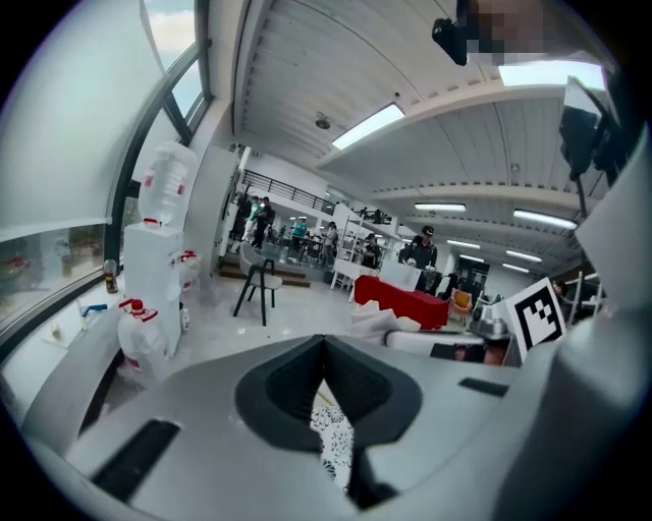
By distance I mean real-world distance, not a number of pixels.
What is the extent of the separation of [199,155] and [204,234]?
997mm

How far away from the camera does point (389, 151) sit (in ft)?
7.19

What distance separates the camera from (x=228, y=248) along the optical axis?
3064mm

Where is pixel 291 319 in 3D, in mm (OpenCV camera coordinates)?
(-388, 712, 1797)

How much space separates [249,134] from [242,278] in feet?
9.34

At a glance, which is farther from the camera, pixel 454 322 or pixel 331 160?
pixel 454 322

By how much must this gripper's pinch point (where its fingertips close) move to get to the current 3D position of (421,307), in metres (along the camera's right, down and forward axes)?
(0.767, 0.320, 0.967)

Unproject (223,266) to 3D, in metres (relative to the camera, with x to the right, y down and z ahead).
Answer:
(-1.841, 0.094, 2.550)

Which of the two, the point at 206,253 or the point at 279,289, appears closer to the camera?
the point at 206,253

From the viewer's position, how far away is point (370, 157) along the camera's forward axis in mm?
2544

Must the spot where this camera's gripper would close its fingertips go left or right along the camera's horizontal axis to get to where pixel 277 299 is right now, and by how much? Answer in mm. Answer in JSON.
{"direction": "left", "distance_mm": 695}

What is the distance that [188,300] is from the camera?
53.39 inches

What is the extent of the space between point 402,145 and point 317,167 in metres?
1.92

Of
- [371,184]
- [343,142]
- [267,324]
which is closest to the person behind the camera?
[267,324]

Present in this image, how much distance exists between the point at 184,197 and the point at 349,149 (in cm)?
250.5

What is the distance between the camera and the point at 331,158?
2.69 metres

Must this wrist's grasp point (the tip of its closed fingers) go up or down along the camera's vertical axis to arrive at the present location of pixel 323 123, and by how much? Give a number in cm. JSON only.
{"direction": "up", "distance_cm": 177.7}

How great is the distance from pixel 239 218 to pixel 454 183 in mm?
4576

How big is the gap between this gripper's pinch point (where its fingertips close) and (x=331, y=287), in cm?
354.5

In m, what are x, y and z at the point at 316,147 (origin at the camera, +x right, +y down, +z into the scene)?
(-0.145, -2.290, 2.669)

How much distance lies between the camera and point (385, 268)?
1526 mm

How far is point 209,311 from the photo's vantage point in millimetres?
1351

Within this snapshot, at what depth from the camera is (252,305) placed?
180.1 centimetres

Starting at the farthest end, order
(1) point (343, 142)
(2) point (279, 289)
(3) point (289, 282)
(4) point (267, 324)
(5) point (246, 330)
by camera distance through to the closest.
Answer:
(3) point (289, 282), (2) point (279, 289), (1) point (343, 142), (4) point (267, 324), (5) point (246, 330)

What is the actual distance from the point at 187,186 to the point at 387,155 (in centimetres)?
308.5

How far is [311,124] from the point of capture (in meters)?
2.03
